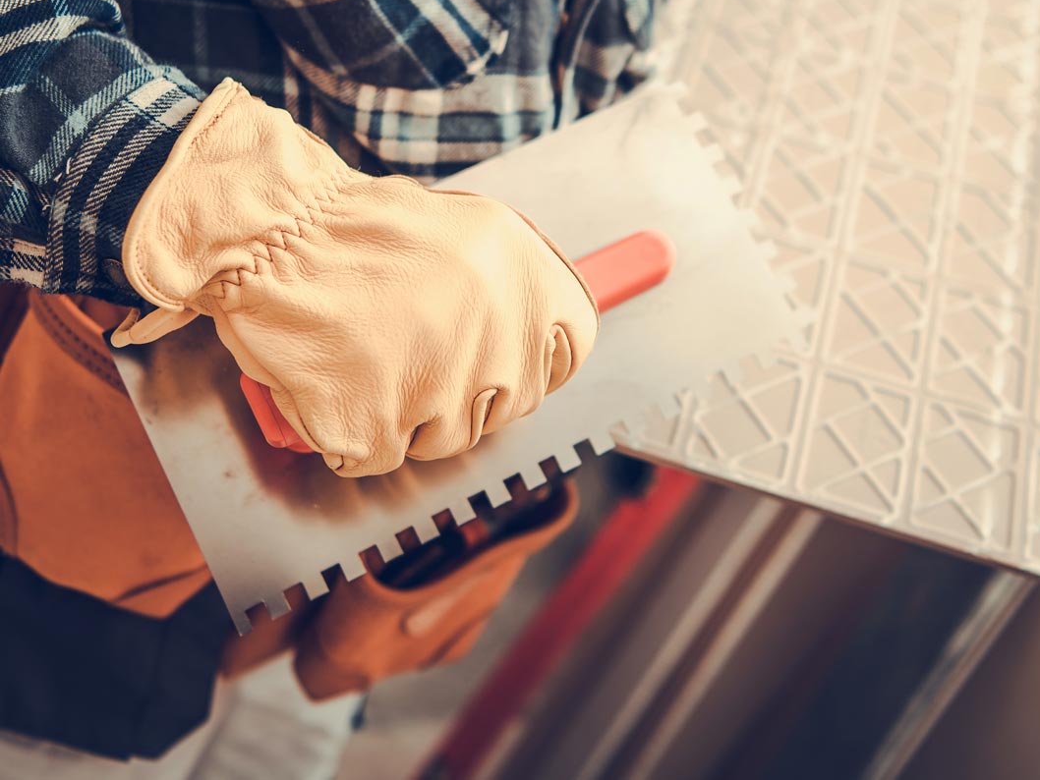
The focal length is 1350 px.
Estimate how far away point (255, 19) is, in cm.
59.9
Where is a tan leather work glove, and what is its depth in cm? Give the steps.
Location: (354, 288)
Edges: (145, 192), (562, 383)
Size in the image = √((562 − 145)² + (383 − 192)²) = 459 px
True size ≈ 17.9 cm
Distance from the camera = focal length × true size ÷ size in the image = 1350 × 17.9 ÷ 459 = 52.6 cm
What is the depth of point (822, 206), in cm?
70.3
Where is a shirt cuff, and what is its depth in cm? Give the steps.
Location: (112, 183)
Edges: (65, 291), (166, 67)
Size in the image = √((166 − 65)² + (291 − 67)²) = 246 px
True size ≈ 9.5 cm
Distance from the camera = focal length × true size ÷ size in the image = 1350 × 9.5 ÷ 246 = 52.1 cm
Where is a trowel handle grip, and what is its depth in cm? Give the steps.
Location: (596, 270)
Edges: (260, 421), (673, 249)
Size in the image = √((673 − 260)² + (421 − 249)²) = 447 px
True size ≈ 19.4 cm
Distance from the camera = focal length × true size ÷ size in the image = 1350 × 19.4 ÷ 447 = 58.6 cm
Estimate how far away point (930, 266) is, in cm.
69.1
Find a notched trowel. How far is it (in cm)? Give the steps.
Location: (612, 388)
Edges: (193, 529), (744, 213)
Size in the image = √((744 − 193)² + (529 − 213)²) = 635 px
True size ≈ 27.6 cm
Distance from the camera = focal length × true size ÷ size in the image = 1350 × 27.6 ÷ 635 = 58.7 cm
